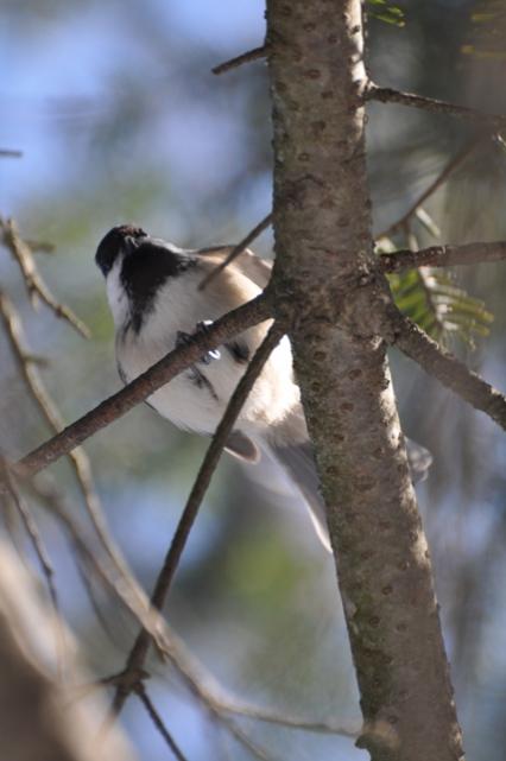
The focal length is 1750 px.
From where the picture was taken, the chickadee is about 62.5 cm away.
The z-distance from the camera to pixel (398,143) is 60.1 cm.
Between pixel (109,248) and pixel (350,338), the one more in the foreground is pixel (350,338).
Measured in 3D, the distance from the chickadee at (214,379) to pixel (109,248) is 6.3 cm.
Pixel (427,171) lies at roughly 58.7 cm from the camera.
